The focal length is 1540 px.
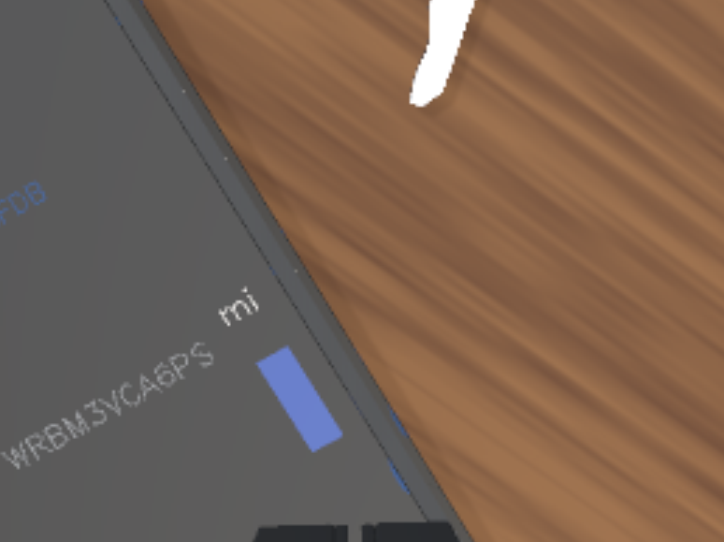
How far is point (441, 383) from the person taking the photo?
0.240 m

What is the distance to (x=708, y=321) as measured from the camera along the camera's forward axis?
0.777 ft

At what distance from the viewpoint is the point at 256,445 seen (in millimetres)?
221

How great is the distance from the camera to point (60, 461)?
22.2 centimetres

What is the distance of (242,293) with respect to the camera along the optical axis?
214mm

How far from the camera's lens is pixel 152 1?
0.224 m

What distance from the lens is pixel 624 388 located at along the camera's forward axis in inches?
9.45
